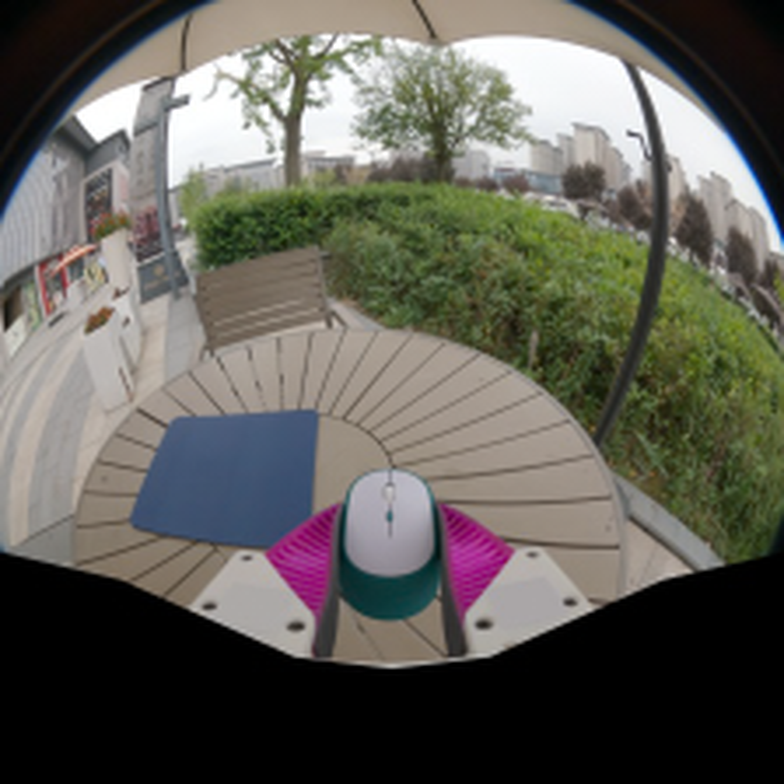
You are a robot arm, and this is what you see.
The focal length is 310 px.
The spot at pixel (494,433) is 0.0 cm above the work surface.
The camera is 28.1 cm above the work surface.
